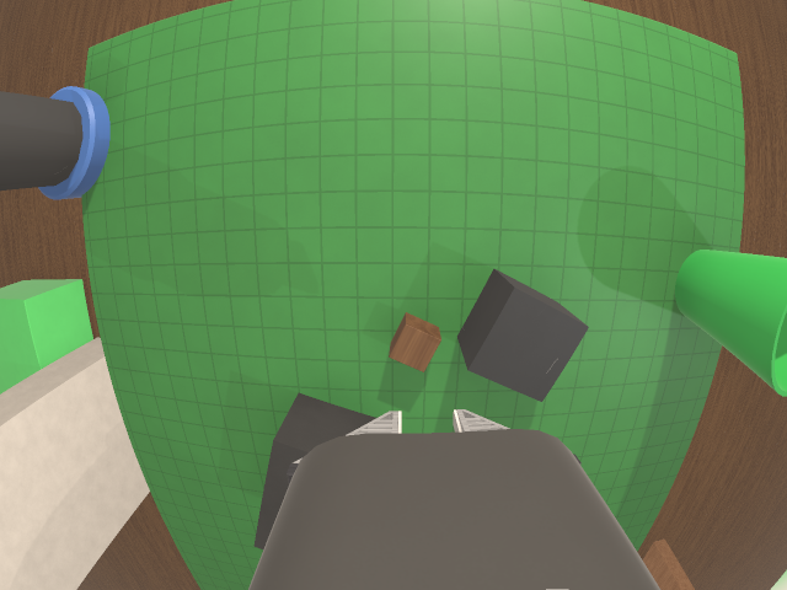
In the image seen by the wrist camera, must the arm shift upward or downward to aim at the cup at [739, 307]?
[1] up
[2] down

1

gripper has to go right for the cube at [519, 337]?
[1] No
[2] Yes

2

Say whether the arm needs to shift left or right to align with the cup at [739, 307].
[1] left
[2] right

2

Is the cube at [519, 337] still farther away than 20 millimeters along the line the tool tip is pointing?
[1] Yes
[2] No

1

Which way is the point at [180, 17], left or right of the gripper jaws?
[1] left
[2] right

1

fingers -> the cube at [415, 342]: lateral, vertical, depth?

3 millimeters left, 8 millimeters up, 74 millimeters forward

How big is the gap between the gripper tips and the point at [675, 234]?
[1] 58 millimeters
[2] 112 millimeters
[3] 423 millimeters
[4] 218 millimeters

4

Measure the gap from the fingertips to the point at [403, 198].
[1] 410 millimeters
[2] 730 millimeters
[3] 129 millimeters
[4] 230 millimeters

3

